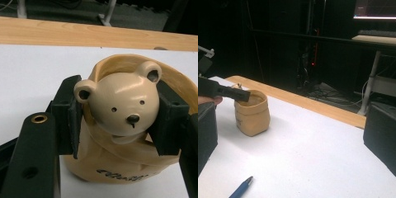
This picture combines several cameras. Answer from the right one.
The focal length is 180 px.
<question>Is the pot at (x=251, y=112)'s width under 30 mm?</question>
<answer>No</answer>
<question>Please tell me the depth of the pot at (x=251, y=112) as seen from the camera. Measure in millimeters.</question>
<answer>357 mm</answer>
